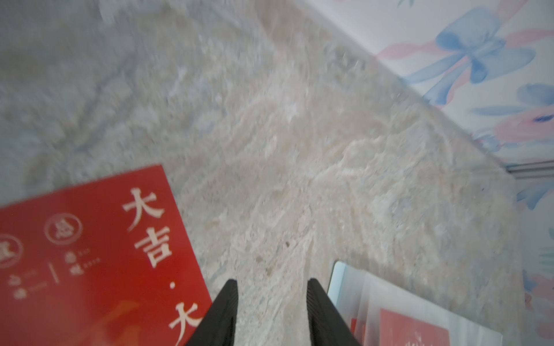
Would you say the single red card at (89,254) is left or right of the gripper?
left
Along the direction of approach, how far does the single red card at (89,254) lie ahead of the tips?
0.016 meters
